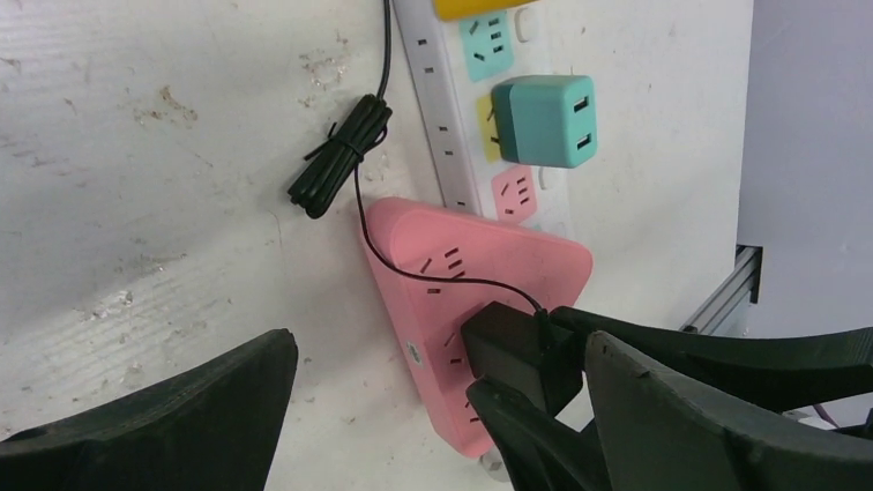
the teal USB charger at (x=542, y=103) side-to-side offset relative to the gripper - Right 44 millimeters.
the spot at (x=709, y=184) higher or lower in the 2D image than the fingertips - Higher.
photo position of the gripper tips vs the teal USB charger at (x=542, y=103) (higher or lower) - Lower.
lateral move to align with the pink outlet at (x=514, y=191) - Right 37 millimeters.
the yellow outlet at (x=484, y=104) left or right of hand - Right.
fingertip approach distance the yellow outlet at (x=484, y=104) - 149 millimeters.
